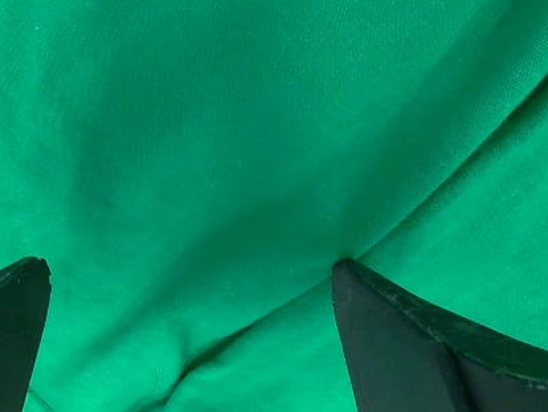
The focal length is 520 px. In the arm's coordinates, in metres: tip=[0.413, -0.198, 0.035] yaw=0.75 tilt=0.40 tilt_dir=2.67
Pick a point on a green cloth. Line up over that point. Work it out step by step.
Green cloth: at (192, 93)
Spot straight below the gripper: (197, 233)
Error right in the image ~ 0.000 m
Error up in the image ~ 0.045 m
Image right, in the arm's axes = (cos(yaw), sin(yaw)) = (cos(0.75), sin(0.75)) = (0.732, 0.682)
Image up, in the arm's axes = (-sin(yaw), cos(yaw)) = (-0.682, 0.732)
Move = error right * image right + error up * image up = 0.000 * (0.732, 0.682) + 0.045 * (-0.682, 0.732) = (-0.031, 0.033) m
Target = tip + move = (0.413, -0.198) + (-0.031, 0.033) = (0.382, -0.165) m
Length of the move = sqrt((-0.031)**2 + 0.033**2) = 0.045 m
Lined up already (within 0.02 m)? 0.045 >= 0.02, so no
